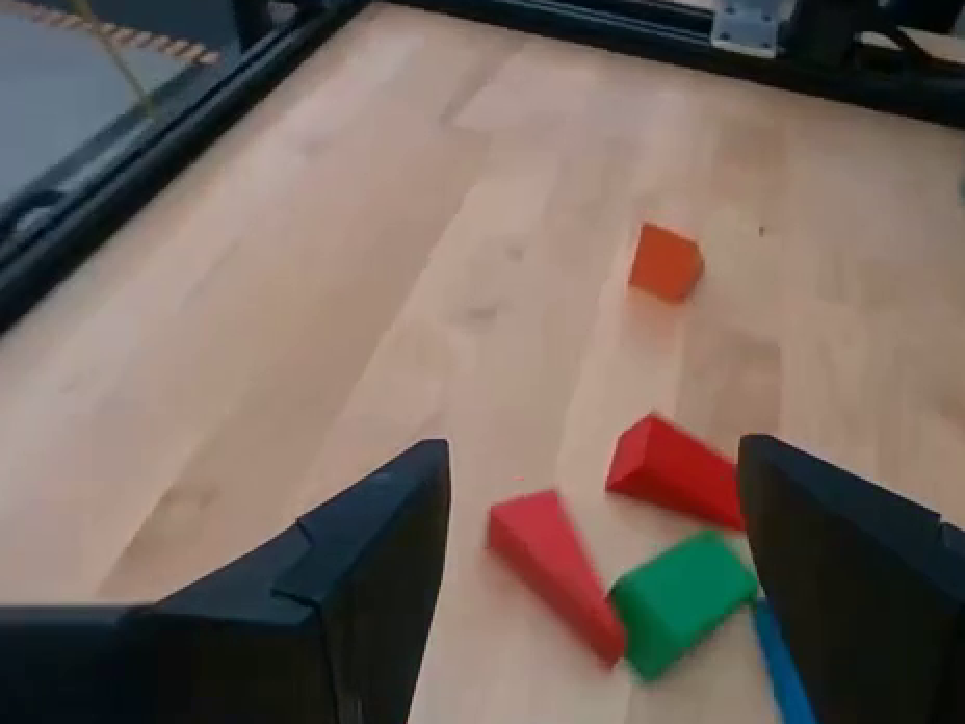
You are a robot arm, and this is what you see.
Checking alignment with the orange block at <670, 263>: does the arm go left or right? The answer is right.
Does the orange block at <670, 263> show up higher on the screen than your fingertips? Yes.
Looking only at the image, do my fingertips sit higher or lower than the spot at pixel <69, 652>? The fingertips are higher in the image.
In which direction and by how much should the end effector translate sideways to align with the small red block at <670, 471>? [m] About 0.045 m right.
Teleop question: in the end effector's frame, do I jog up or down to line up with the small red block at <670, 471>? Move the gripper down.
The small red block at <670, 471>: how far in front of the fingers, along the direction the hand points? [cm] 14.0 cm forward.
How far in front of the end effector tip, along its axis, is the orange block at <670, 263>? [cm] 24.3 cm forward.
